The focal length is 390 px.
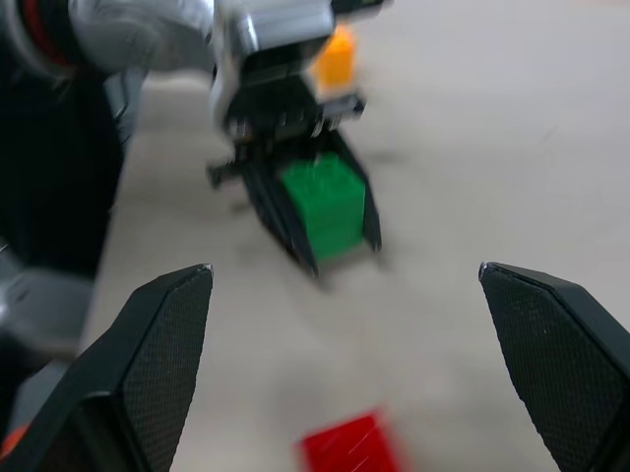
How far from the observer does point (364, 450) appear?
117 millimetres

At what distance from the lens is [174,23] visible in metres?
0.225

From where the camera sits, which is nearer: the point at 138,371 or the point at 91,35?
the point at 138,371

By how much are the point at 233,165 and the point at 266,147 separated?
0.022 meters

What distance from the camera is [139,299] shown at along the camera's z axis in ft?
0.241

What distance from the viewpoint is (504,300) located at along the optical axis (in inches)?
3.50

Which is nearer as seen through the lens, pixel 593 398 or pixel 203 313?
pixel 593 398

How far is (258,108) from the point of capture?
0.204 metres

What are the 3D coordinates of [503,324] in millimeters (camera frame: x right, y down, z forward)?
(45, 21, 89)

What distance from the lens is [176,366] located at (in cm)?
7.5

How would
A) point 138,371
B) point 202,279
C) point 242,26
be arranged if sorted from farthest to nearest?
point 242,26, point 202,279, point 138,371

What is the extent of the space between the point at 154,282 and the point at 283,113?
146mm

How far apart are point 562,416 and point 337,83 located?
0.312 metres

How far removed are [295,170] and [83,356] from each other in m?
0.154

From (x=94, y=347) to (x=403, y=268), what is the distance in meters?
0.160

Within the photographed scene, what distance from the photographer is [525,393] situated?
8.2 cm

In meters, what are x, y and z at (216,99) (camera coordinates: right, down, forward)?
(-0.050, -0.073, 0.207)

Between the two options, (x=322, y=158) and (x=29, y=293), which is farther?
(x=29, y=293)

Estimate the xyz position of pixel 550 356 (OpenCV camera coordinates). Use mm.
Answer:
(46, 23, 73)

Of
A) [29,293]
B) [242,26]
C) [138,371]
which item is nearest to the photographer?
[138,371]

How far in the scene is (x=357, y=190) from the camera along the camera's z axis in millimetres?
190

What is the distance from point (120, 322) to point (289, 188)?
0.445 feet

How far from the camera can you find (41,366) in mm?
384
